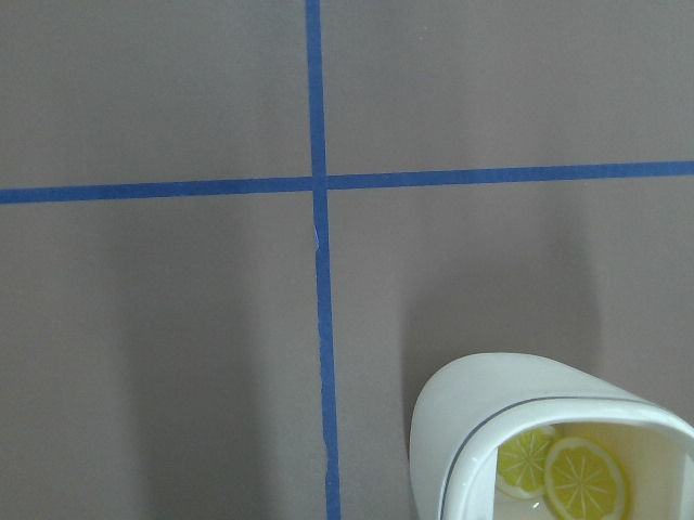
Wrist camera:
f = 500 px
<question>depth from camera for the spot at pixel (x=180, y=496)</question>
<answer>35.5cm.</answer>
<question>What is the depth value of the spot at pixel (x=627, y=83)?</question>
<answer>35.5cm.</answer>
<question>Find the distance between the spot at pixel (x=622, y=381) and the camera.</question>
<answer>36.3cm.</answer>
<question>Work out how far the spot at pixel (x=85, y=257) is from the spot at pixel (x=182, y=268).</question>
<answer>6.7cm.</answer>
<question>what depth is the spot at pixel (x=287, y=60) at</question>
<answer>34.6cm.</answer>
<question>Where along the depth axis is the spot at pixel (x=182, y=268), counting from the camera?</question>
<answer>34.9cm.</answer>
